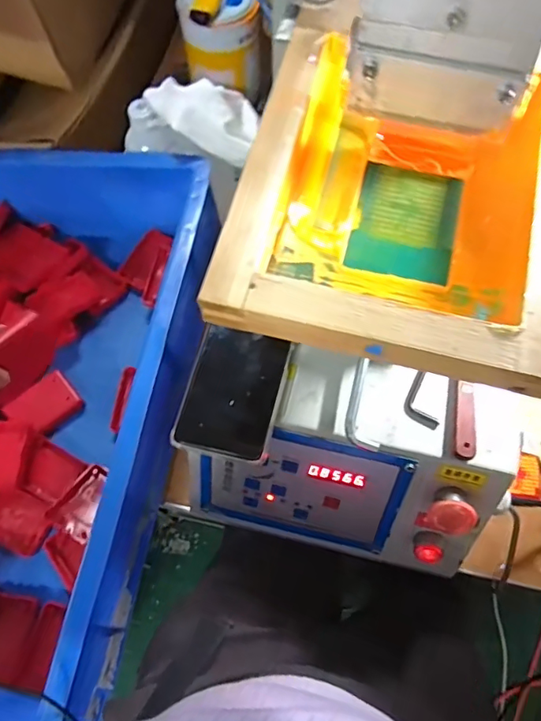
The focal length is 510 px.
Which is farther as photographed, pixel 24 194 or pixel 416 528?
pixel 24 194

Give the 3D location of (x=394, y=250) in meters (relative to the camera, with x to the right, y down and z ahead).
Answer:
(0.079, -0.068, 0.333)

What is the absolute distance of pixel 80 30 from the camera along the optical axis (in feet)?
2.437

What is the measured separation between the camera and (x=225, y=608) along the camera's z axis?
1.577ft

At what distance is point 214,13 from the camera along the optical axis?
70.0 cm

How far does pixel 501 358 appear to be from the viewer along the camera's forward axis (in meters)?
0.270

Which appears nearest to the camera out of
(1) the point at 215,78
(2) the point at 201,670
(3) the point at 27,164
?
(2) the point at 201,670

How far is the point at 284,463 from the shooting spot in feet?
1.476

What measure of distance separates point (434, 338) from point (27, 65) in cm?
71.9

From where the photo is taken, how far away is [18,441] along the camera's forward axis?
572 mm

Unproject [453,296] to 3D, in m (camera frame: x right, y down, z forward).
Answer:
(0.112, -0.038, 0.318)

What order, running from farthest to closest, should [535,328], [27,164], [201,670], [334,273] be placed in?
[27,164], [201,670], [334,273], [535,328]

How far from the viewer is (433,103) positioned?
0.330 m

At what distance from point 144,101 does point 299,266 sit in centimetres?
42.5

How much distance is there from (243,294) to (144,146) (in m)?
0.462

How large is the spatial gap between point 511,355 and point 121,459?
13.02 inches

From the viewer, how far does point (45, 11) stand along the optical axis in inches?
26.50

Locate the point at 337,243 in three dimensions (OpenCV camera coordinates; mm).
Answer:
(43, -73, 336)

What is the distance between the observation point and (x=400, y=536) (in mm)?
469

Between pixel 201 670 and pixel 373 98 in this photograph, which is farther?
pixel 201 670

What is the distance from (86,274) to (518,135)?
51.6cm

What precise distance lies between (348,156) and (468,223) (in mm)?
93
